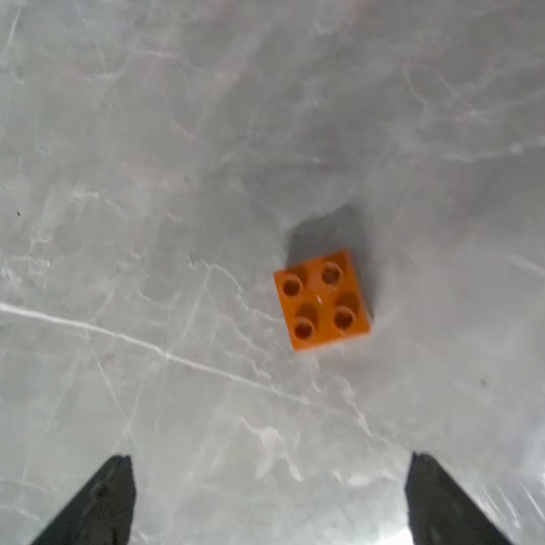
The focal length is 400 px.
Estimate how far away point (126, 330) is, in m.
0.21
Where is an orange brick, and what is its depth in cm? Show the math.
Pixel: (320, 295)
Edges: (283, 311), (360, 290)
Size in the image = √((360 - 283)² + (311 - 290)²) = 80 px
Physical size ≈ 3.1 cm
Distance = focal length · physical size / size in the image = 400 · 3.1 / 80 = 15.5 cm
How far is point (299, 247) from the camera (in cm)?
17.9
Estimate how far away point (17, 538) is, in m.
0.23
